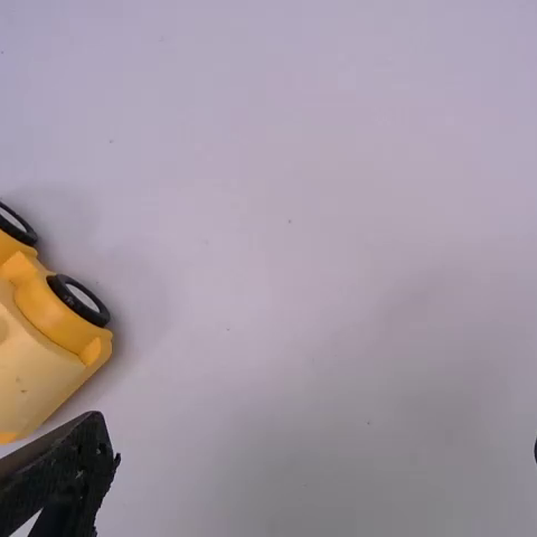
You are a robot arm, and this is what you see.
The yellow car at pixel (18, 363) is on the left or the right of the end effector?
The yellow car at pixel (18, 363) lies to the gripper's left.
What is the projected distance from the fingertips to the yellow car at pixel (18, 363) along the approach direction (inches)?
Measured along the approach axis, the fingertips are short of the yellow car at pixel (18, 363) by 1.7 in.
